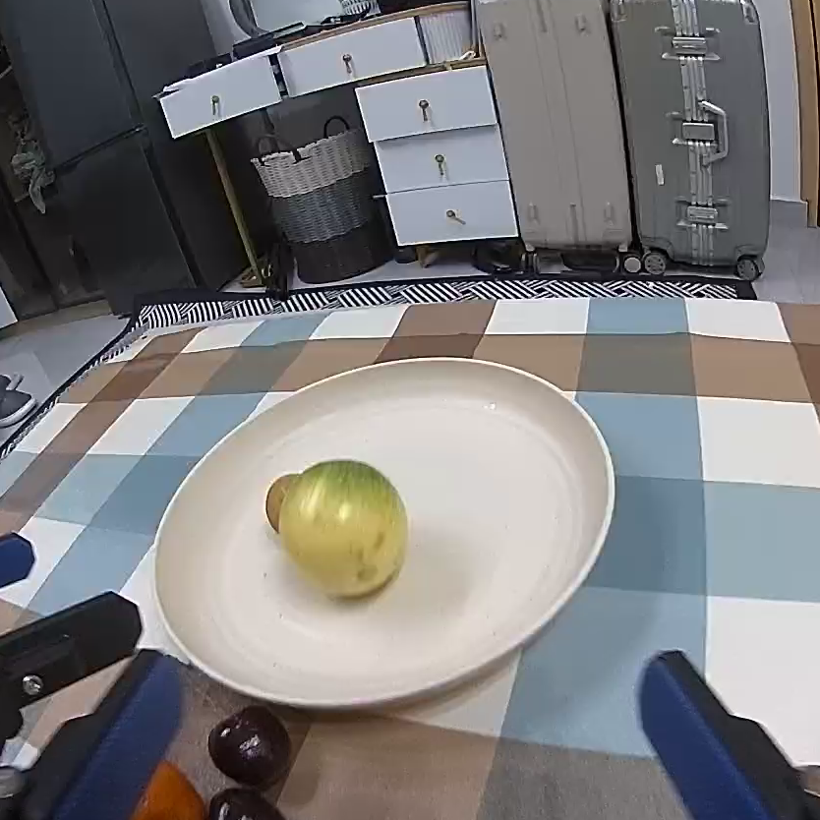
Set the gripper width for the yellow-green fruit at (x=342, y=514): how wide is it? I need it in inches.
2.2 in
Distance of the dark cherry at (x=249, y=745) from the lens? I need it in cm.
19.5 cm
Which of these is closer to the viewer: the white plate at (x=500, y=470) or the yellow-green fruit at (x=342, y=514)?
the yellow-green fruit
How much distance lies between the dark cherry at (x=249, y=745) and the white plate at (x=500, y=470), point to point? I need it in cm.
17.3 cm
